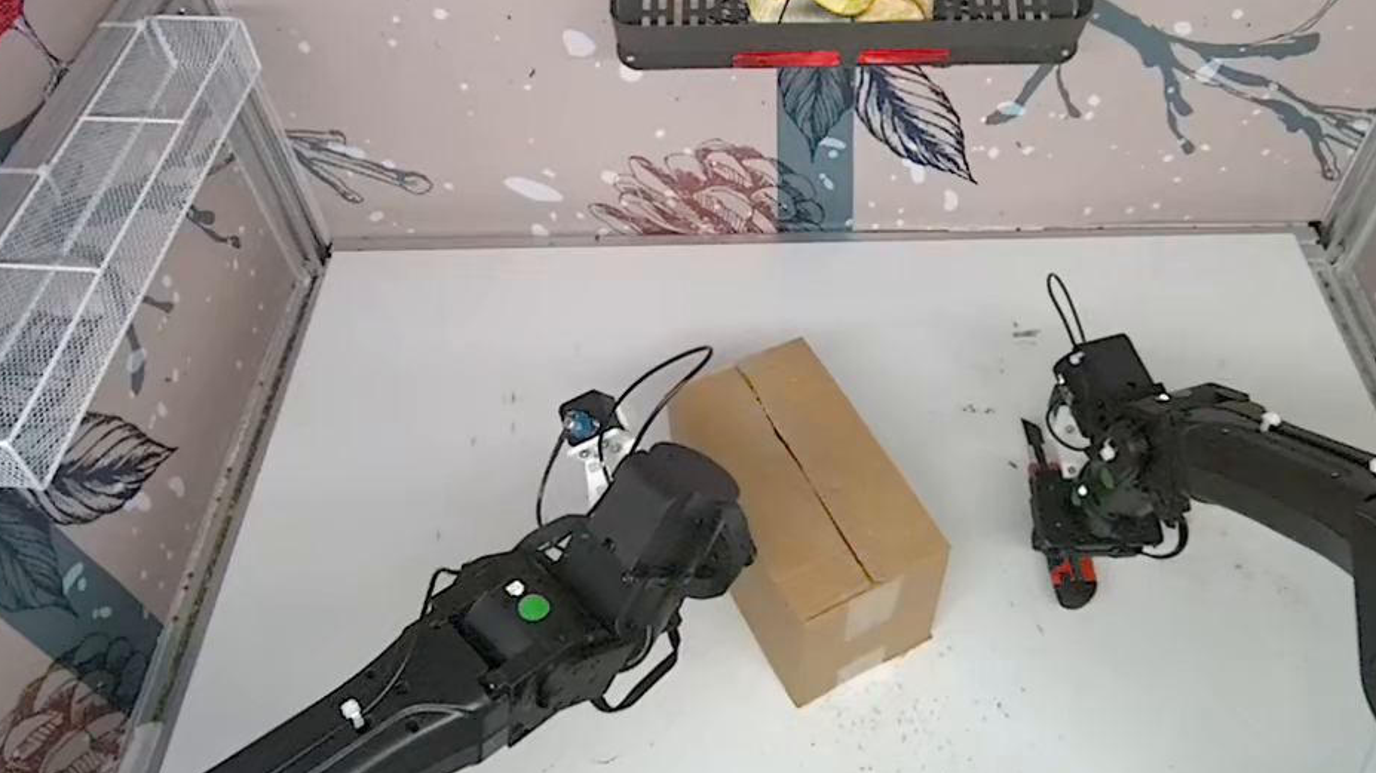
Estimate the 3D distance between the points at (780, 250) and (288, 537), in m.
0.591
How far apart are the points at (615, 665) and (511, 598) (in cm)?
6.7
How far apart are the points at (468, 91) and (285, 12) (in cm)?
18.6
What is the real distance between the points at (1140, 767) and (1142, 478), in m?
0.272
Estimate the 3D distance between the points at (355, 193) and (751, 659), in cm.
70.6
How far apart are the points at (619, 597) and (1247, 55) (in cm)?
89.1
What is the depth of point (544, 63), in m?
1.104
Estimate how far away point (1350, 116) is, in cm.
116.6
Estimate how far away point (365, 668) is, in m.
0.505
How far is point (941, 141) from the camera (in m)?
1.197
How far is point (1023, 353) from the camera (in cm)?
113.7
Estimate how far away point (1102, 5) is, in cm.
106.7
